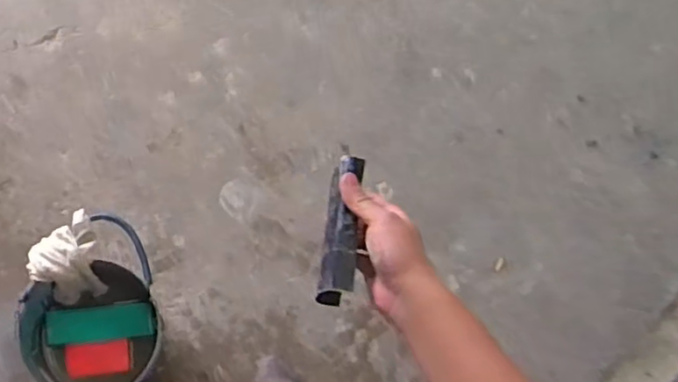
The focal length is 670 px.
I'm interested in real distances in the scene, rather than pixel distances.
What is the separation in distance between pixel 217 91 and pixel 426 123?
61.4 centimetres

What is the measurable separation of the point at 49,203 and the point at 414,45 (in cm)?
113.2

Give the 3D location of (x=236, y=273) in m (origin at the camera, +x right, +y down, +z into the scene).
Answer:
(-0.263, 0.209, 1.670)

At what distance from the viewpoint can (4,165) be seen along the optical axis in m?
1.608

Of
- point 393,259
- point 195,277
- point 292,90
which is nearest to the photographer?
point 393,259

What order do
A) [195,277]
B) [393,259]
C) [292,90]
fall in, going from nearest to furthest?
1. [393,259]
2. [195,277]
3. [292,90]

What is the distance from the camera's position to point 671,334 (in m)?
1.892

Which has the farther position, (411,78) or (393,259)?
(411,78)

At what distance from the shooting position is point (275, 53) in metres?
1.853

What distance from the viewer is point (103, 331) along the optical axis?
139.8cm

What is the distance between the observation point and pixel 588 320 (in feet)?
6.325

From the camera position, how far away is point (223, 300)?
1.663 m

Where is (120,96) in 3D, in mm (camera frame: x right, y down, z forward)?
(-584, -254, 1706)

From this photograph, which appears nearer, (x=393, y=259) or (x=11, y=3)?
(x=393, y=259)

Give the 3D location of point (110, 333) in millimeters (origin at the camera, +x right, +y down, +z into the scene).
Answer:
(-501, 313, 1399)

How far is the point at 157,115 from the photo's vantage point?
1.711 meters

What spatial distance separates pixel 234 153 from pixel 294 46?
1.175 feet

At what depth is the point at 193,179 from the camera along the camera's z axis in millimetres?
1702

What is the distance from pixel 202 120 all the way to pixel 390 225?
120.7 cm

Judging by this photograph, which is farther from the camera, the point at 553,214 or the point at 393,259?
the point at 553,214

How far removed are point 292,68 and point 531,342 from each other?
95.5cm

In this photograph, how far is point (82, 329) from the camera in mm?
1390

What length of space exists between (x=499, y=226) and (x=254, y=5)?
0.917 metres
